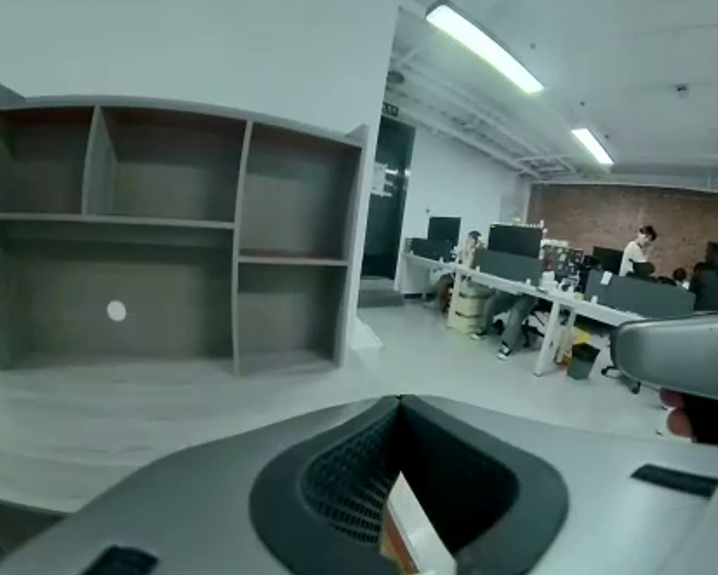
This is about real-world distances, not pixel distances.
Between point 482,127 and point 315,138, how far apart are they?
3856mm

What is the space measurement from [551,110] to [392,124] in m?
2.089

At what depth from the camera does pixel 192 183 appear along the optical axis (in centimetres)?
52.4

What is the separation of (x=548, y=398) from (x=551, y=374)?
0.473m

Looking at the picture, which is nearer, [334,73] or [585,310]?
[334,73]

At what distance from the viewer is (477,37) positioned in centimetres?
113.4

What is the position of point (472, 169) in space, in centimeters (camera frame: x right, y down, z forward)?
(189.6, -201.5, 394.4)

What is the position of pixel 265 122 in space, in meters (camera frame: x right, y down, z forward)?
(-0.191, -0.319, 0.452)

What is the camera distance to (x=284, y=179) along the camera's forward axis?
2.001 ft

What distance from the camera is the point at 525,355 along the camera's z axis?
7.843ft

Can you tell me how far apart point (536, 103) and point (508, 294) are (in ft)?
7.501

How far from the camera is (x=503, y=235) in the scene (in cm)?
237.3

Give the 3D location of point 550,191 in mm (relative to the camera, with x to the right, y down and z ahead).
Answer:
(3765, -1885, 4205)

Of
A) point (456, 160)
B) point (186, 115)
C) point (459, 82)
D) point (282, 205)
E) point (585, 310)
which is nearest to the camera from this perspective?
point (186, 115)

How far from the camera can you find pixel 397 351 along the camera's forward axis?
234.7cm

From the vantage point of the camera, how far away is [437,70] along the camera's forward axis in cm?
208.7

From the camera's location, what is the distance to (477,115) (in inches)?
106.17

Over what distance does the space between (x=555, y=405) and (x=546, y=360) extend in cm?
60.2

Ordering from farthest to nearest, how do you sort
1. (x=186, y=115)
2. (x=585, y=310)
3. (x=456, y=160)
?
(x=456, y=160), (x=585, y=310), (x=186, y=115)

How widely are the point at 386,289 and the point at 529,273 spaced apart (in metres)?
2.066

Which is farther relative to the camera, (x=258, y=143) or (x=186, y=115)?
(x=258, y=143)

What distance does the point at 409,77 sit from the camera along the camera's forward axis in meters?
2.186

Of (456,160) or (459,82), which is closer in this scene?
(459,82)
